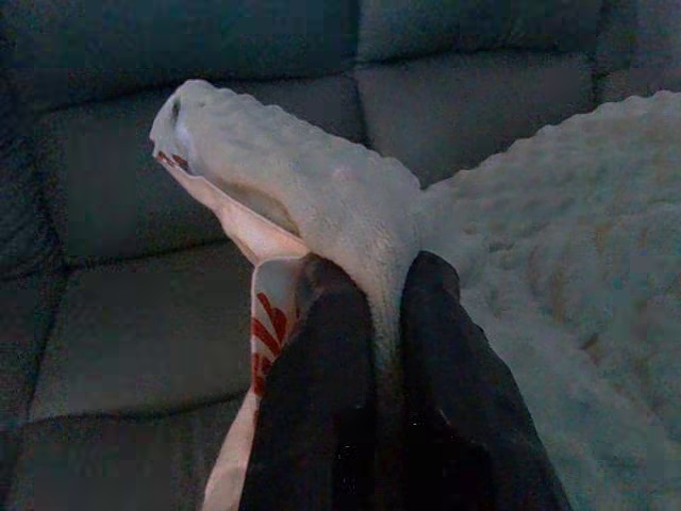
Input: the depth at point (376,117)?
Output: approximately 76.5 cm
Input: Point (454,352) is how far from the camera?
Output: approximately 6.3 cm
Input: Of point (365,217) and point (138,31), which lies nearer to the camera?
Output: point (365,217)
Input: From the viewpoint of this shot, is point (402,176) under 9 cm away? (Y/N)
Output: N
